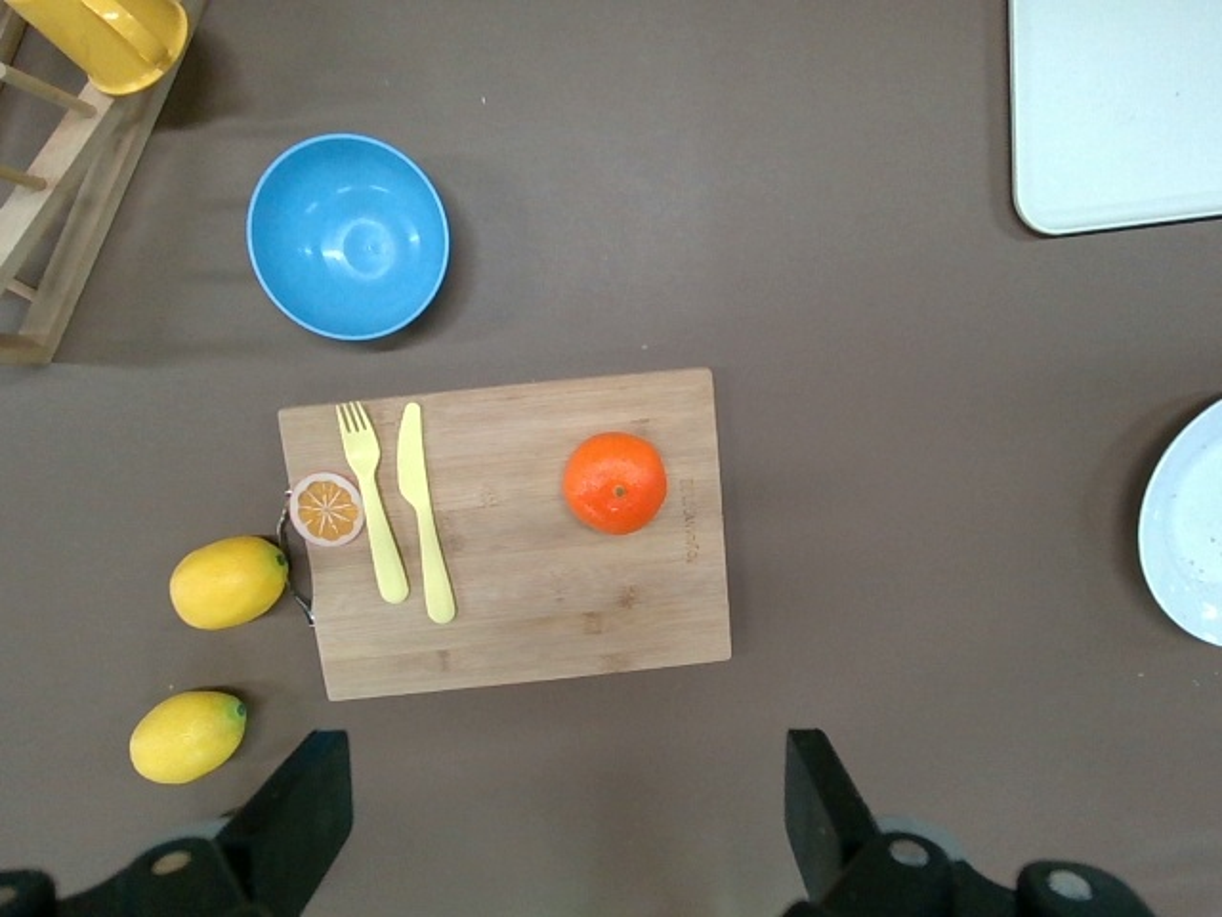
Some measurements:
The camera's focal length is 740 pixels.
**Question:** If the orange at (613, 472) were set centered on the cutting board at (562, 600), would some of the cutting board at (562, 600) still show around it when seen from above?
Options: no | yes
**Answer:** yes

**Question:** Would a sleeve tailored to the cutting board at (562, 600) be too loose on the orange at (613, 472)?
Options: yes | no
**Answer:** yes

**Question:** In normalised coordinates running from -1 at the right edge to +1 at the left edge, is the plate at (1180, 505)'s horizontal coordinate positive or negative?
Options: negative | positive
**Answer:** negative

